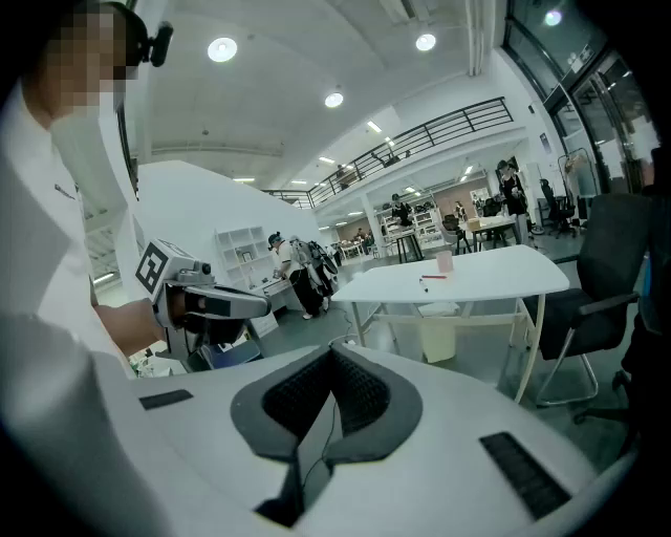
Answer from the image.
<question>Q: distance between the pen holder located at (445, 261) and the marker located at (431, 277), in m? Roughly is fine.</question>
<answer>~0.11 meters.</answer>
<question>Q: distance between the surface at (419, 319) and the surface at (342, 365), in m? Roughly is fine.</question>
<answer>~1.05 meters.</answer>
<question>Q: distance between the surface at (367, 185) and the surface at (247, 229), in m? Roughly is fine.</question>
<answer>~3.94 meters.</answer>
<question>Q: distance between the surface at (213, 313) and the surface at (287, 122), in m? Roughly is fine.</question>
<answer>~6.15 meters.</answer>
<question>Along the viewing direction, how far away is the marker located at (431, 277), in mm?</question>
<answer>~759 millimeters.</answer>
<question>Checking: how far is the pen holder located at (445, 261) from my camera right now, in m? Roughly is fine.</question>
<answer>~0.74 meters.</answer>
